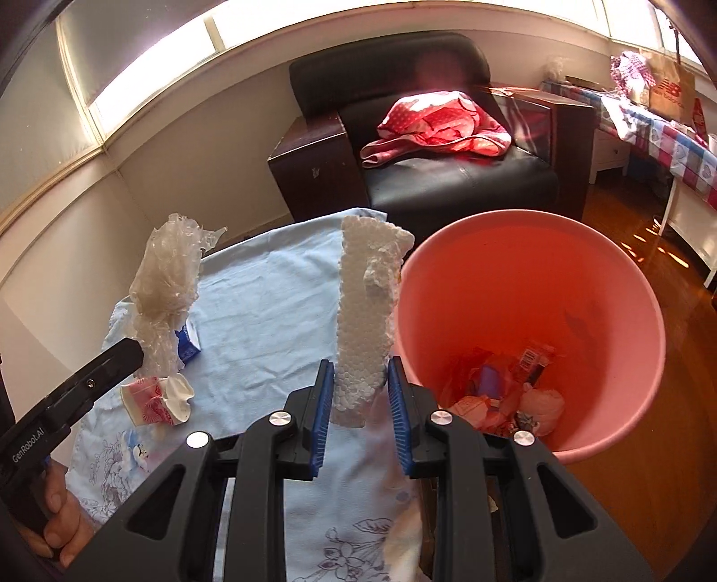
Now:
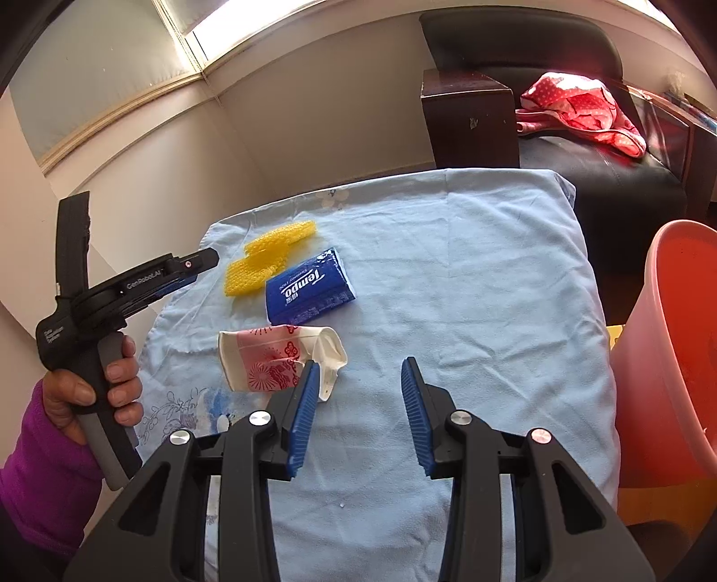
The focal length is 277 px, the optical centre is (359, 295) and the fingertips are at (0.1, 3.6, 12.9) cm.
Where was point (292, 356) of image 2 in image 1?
[159, 394]
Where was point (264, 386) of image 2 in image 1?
[152, 418]
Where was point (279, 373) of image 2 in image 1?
[156, 408]
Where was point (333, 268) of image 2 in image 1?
[182, 332]
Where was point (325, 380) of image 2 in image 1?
[182, 408]
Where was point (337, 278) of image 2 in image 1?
[185, 338]
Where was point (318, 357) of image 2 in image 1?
[172, 393]
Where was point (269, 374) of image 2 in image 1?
[151, 409]
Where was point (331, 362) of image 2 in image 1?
[183, 396]
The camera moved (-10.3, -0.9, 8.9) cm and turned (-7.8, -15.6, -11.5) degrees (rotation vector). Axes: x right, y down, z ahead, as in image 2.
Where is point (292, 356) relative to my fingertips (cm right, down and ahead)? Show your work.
Same point in image 1: (159, 394)
Lens distortion: too large to triangulate
Depth by eye ~ 17.9 cm
Right of the camera ~ -4.5 cm
Down from the camera ~ 4.1 cm
From the fingertips = (right, down, depth) - fingertips = (-4.5, 4.1, 17.9) - (0.1, 3.6, 12.9) = (-4.6, 0.5, 5.0) cm
If I closed now, would that point be between the fingertips? no
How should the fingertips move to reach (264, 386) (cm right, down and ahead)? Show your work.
Same point in image 1: (152, 418)
Lens distortion: too large to triangulate
Depth by eye ~ 19.2 cm
Right of the camera ~ -7.2 cm
Down from the camera ~ 6.8 cm
From the fingertips = (right, down, depth) - fingertips = (-7.2, 6.8, 19.2) - (0.1, 3.6, 12.9) = (-7.3, 3.2, 6.3) cm
If I closed now, would that point be between the fingertips? no
